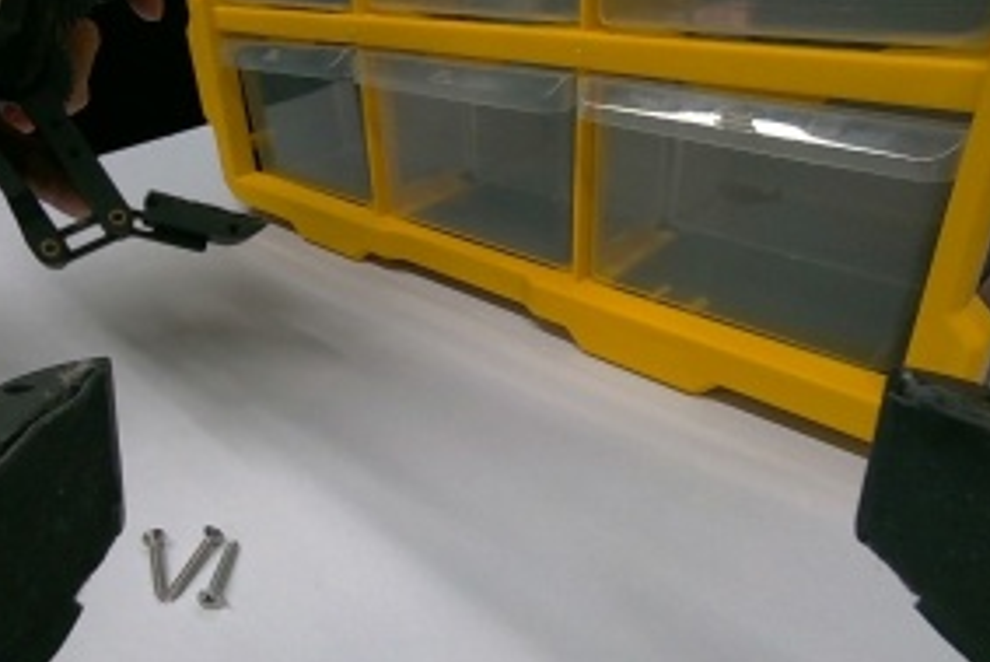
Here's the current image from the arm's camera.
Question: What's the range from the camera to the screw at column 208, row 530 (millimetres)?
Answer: 233 mm

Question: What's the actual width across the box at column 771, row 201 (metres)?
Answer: 0.108 m

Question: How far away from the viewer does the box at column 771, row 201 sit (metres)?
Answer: 0.239 m

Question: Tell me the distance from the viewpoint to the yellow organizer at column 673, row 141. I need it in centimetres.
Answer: 25.5 cm

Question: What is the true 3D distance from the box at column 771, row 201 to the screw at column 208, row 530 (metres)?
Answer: 0.203 m

